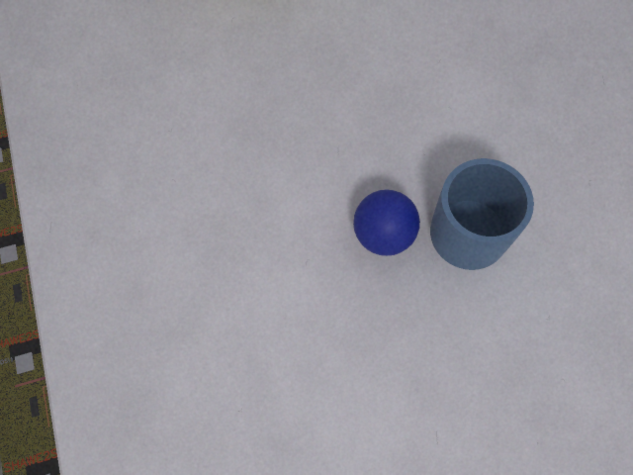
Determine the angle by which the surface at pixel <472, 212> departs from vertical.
90 deg
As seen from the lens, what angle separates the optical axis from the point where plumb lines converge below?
21 deg
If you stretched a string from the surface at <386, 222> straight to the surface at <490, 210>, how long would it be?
3.2 inches
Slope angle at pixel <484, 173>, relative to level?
89 deg
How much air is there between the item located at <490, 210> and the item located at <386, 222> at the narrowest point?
0.3 inches
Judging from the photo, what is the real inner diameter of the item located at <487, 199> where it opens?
1.7 inches
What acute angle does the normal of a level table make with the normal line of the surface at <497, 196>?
88 deg
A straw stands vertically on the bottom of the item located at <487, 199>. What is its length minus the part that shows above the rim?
1.9 inches
